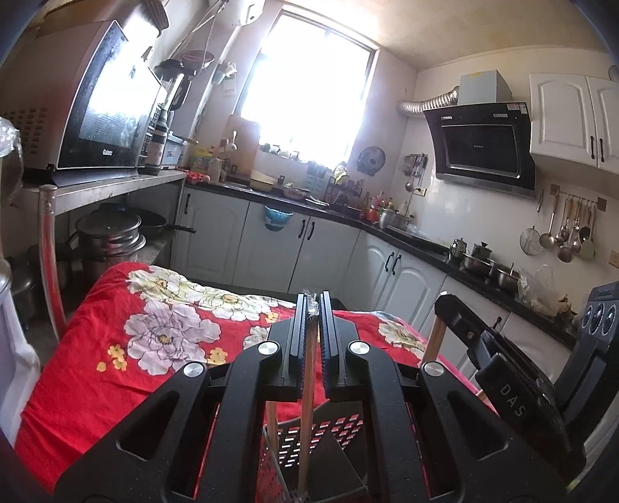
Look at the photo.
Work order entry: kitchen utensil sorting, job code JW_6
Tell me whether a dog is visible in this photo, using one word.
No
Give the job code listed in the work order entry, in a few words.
JW_6
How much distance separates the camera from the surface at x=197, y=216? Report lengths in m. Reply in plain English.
1.32 m, roughly.
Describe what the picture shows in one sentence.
A black gripper holds a thin wooden stick over a dark perforated basket on a table with a red flowered cloth, in a kitchen with white cabinets and a bright window.
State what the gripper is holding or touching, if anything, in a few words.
A thin wooden stick
